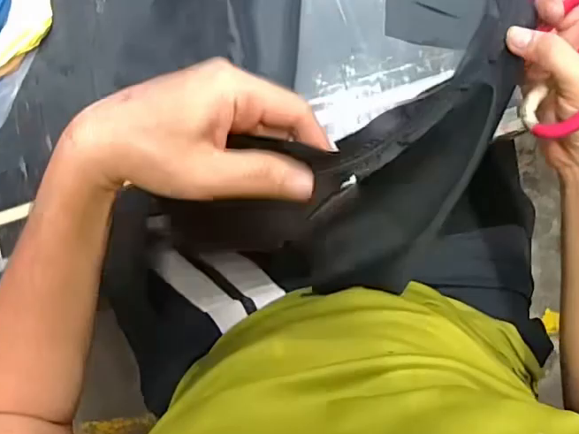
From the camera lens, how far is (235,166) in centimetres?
30.6

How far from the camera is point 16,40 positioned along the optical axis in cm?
54.5

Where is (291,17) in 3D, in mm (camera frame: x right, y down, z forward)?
(2, -197, 516)

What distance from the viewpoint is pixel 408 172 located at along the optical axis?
0.406m

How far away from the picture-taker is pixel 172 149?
0.294 metres

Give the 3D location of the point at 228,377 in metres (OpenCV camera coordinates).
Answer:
(-0.040, 0.109, 0.354)

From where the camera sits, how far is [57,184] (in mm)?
302

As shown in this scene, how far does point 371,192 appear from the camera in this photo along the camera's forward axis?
42.2cm

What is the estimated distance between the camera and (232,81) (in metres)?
0.300

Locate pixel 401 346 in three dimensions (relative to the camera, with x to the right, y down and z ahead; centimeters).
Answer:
(7.7, 9.0, 36.3)

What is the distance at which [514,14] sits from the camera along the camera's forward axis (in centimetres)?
31.7

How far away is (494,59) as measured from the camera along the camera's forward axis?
1.076 feet
